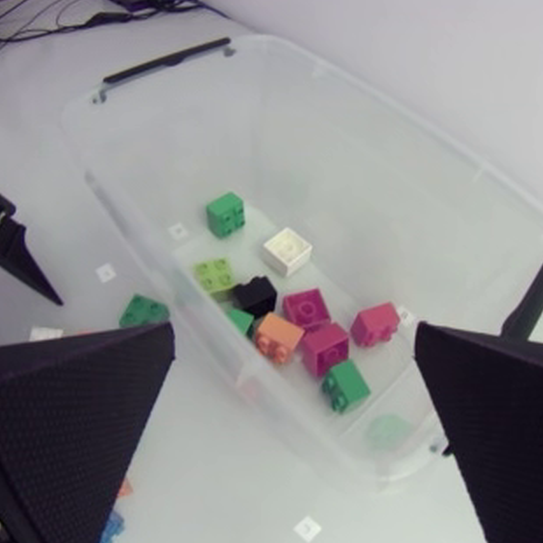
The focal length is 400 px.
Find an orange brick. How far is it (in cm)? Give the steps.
Position in the image: (277, 335)
Endpoints: (257, 327), (293, 349)
Size in the image = sqrt((293 - 257)^2 + (349 - 327)^2) = 42 px
True size ≈ 3.2 cm
Distance = focal length * true size / size in the image = 400 * 3.2 / 42 = 30.5 cm
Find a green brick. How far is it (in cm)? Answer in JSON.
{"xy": [146, 312], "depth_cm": 30.6}
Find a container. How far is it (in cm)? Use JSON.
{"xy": [251, 121], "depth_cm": 34.3}
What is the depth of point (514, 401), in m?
0.058
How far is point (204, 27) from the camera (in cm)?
72.8
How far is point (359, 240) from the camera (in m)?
0.326
